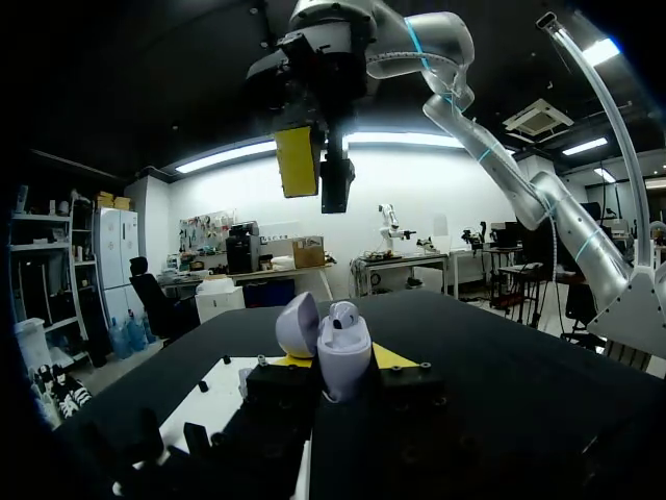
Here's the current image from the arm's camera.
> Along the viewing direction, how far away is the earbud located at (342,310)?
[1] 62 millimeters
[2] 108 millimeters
[2] 108 millimeters
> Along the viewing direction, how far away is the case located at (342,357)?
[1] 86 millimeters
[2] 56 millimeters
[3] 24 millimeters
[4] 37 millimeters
[1] 86 millimeters
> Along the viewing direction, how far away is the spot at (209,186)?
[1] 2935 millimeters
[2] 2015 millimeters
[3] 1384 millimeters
[1] 2935 millimeters
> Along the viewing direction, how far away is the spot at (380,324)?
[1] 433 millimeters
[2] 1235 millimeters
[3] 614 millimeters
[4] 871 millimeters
[1] 433 millimeters
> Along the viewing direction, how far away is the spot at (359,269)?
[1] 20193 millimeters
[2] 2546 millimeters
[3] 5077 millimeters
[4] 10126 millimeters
[2] 2546 millimeters
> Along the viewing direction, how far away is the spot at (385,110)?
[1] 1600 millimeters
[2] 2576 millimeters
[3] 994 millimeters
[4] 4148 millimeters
[2] 2576 millimeters
